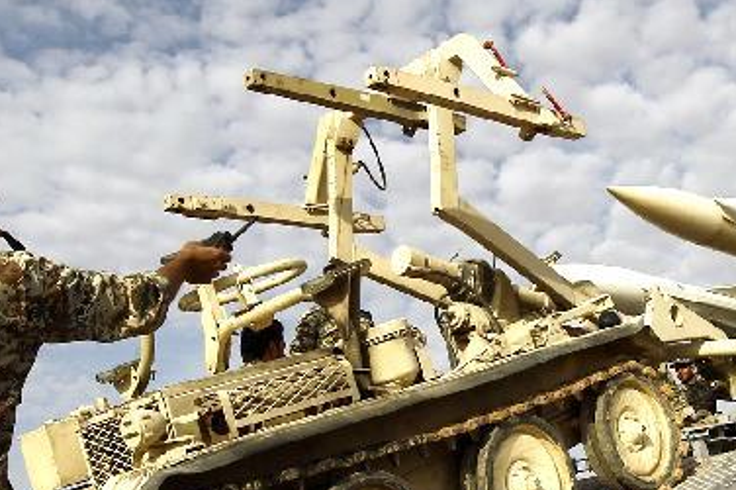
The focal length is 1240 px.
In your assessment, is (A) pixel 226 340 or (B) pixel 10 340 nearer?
(B) pixel 10 340

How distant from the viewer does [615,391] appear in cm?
771

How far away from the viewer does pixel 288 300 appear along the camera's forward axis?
7118mm

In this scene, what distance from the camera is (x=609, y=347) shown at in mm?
7892

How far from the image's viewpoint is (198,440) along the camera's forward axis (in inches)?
233

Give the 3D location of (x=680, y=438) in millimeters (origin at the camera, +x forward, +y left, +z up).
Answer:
(7986, -2062, -1277)

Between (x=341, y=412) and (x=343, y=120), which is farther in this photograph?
(x=343, y=120)

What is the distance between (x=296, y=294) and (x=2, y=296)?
412cm

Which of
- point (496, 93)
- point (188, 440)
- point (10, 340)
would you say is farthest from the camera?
point (496, 93)

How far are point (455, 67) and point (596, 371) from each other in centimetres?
239

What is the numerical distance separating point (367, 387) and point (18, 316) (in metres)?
3.93

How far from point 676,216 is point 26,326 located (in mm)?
9964

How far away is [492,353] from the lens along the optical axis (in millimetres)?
7334

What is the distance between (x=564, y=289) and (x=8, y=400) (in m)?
5.60

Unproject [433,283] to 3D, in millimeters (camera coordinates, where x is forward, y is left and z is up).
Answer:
(8243, -441, -255)

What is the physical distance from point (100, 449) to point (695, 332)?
471 centimetres

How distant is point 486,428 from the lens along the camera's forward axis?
23.1 ft

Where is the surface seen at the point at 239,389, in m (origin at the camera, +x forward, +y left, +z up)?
(6.13, 0.61, -0.70)

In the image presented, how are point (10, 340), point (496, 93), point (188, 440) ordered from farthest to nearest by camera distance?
point (496, 93), point (188, 440), point (10, 340)

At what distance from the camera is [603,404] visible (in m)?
7.56

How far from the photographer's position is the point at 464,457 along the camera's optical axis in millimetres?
7019

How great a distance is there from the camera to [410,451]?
6776 millimetres

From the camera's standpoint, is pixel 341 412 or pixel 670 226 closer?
pixel 341 412
